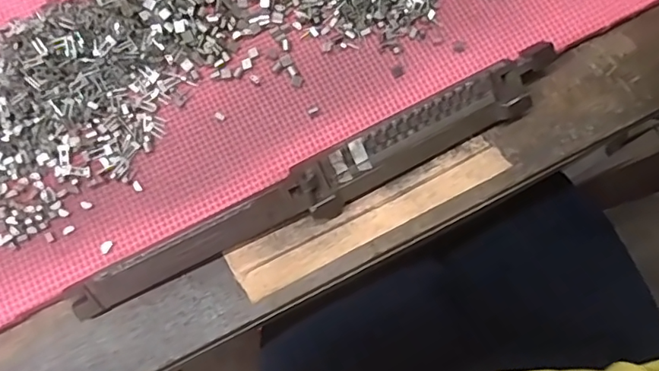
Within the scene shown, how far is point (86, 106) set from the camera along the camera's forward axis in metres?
0.305

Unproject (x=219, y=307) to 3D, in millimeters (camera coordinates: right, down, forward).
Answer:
(-64, 70, 296)

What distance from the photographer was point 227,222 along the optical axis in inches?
11.27

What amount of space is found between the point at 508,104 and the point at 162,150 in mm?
208

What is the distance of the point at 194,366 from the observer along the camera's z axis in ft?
3.073

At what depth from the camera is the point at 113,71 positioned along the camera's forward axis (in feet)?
1.016

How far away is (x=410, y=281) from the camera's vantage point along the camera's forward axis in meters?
0.472

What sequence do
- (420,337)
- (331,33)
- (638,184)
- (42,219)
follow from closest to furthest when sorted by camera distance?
1. (42,219)
2. (331,33)
3. (420,337)
4. (638,184)

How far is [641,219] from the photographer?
3.441 ft

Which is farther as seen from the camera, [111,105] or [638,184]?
[638,184]

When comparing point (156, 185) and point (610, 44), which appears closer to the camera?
point (156, 185)

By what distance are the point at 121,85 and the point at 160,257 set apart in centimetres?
10.9

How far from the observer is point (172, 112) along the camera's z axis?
12.24 inches

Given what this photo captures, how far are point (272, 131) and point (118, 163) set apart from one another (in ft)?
0.303

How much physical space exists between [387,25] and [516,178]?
0.124m

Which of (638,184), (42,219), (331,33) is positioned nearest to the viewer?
(42,219)

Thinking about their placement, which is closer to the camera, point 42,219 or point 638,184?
point 42,219

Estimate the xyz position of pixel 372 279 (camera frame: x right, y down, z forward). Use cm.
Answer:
(3.9, 8.6, 47.1)

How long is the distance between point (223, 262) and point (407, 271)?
0.720 ft

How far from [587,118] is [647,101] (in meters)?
0.042

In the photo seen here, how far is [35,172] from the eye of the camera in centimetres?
29.8

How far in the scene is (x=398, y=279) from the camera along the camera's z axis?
471mm

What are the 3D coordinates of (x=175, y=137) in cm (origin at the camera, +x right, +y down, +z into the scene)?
(-9.2, -2.9, 30.8)
